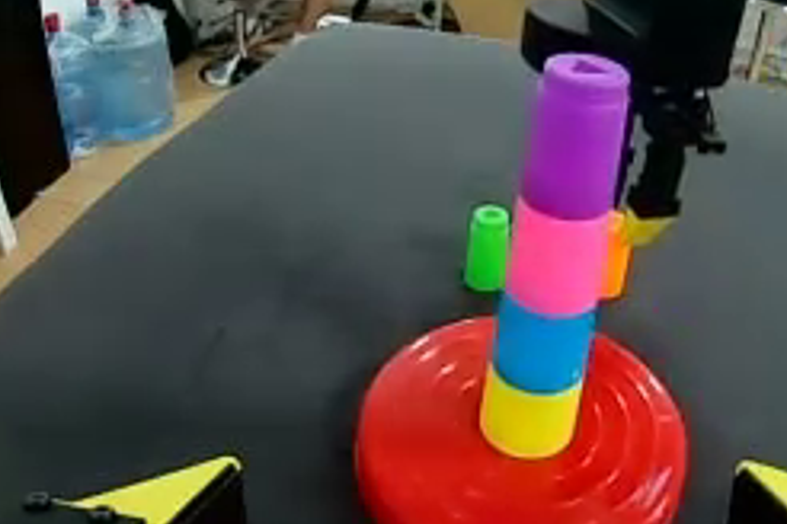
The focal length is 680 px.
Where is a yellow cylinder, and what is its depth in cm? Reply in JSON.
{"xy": [529, 426], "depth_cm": 30.0}
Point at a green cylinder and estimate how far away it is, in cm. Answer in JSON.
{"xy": [487, 225], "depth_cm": 42.9}
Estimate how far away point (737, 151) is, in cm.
68.8
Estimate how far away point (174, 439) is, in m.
0.322
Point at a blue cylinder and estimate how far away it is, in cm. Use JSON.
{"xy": [542, 353], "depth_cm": 27.8}
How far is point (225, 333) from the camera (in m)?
0.393
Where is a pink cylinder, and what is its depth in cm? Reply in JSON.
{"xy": [558, 257], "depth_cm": 25.5}
